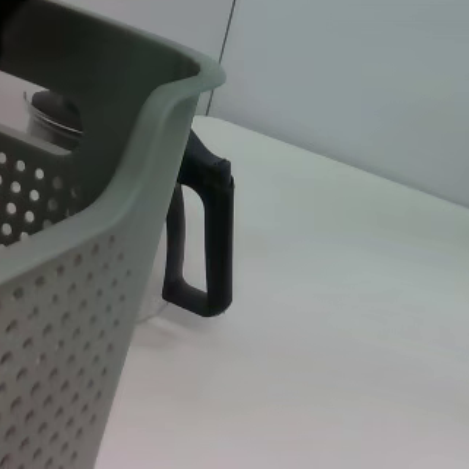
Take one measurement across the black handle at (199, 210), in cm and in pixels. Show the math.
Real size ≈ 10.1 cm
Edge pixels: (196, 314), (201, 142)
Apparent size = √((201 - 196)² + (314 - 142)²) = 172 px
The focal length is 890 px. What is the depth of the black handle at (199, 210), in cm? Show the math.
Depth = focal length · real size / apparent size = 890 · 10.1 / 172 = 52.3 cm
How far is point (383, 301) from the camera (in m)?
0.656
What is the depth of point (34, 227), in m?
0.394
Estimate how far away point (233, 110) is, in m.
1.003
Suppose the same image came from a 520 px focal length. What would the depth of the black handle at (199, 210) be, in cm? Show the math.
Depth = focal length · real size / apparent size = 520 · 10.1 / 172 = 30.5 cm
